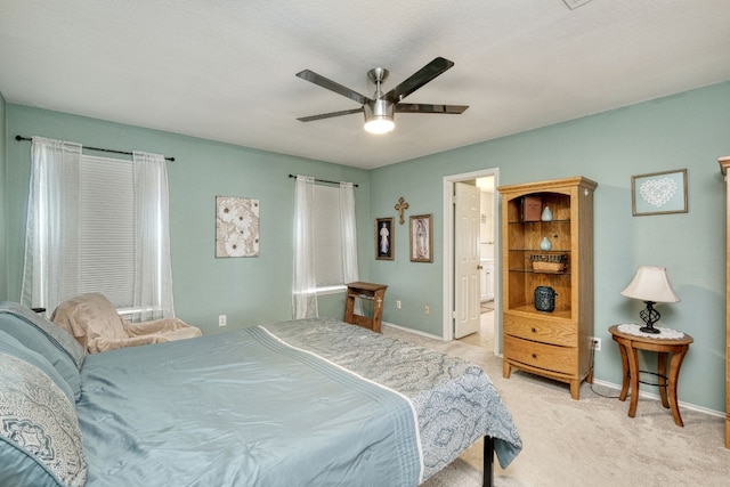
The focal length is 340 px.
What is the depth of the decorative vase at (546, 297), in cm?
314.1
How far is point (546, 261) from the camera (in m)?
3.254
